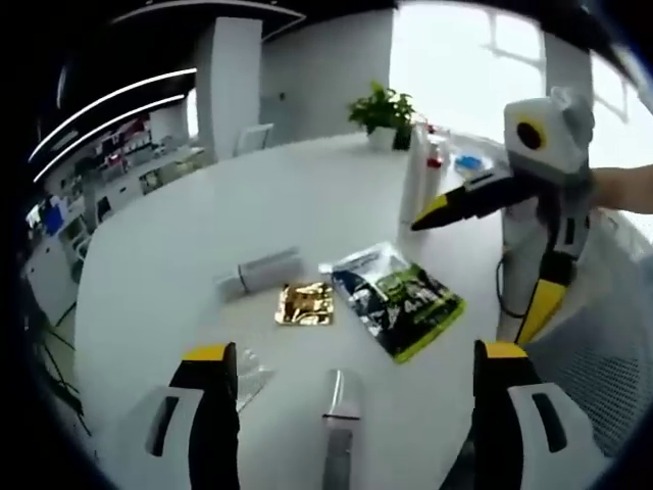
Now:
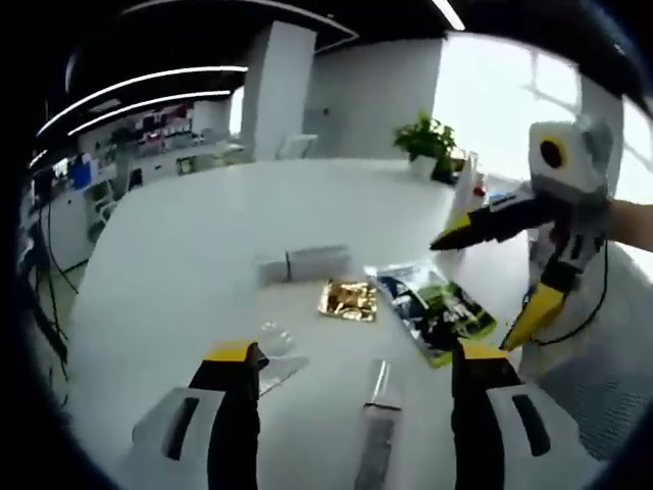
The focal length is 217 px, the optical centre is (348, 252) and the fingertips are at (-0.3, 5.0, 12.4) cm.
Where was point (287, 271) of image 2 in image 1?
[242, 285]
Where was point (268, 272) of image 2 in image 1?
[228, 288]
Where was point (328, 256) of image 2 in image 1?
[280, 263]
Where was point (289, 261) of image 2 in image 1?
[242, 276]
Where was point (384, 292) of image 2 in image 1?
[340, 289]
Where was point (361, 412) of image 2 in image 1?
[322, 422]
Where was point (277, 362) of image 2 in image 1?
[244, 381]
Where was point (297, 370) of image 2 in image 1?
[263, 384]
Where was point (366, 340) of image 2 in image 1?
[325, 344]
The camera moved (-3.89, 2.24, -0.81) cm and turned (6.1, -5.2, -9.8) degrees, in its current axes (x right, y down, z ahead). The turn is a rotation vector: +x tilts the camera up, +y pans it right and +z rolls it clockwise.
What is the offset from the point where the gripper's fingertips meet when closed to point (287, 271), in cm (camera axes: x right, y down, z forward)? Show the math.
In image 1: (242, 285)
Lens distortion: too large to triangulate
Depth by eye ≈ 24.9 cm
Right of the camera ≈ -7.2 cm
Down from the camera ≈ 2.2 cm
From the fingertips = (right, down, depth) - fingertips = (-7.2, 2.2, 24.9) - (-0.3, 5.0, 12.4) = (-6.9, -2.8, 12.5) cm
Between the fingers? no
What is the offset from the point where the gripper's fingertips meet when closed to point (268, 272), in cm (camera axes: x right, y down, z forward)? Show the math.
In image 1: (228, 288)
Lens distortion: too large to triangulate
Depth by eye ≈ 24.5 cm
Right of the camera ≈ -9.4 cm
Down from the camera ≈ 2.4 cm
From the fingertips = (right, down, depth) - fingertips = (-9.4, 2.4, 24.5) - (-0.3, 5.0, 12.4) = (-9.1, -2.6, 12.1) cm
Between the fingers? no
